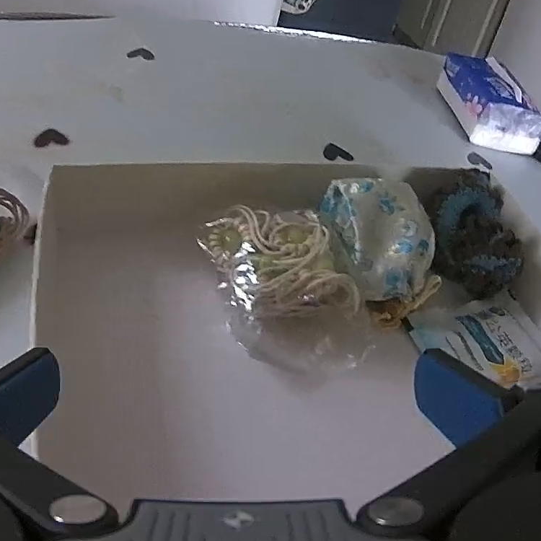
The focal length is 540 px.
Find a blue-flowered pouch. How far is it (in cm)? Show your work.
Pixel: (379, 239)
Opposite edges: (377, 179), (377, 300)
Span in pixels = 300 - 179 = 121 px
Actual span ≈ 7.3 cm
Distance = focal length × actual span / span in pixels = 540 × 7.3 / 121 = 32.6 cm
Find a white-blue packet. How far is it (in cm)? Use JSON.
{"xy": [491, 340], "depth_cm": 30.6}
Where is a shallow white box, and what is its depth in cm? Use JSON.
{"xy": [123, 351], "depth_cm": 27.0}
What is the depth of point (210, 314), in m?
0.30
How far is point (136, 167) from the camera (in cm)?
30.9
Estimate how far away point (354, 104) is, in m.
0.52
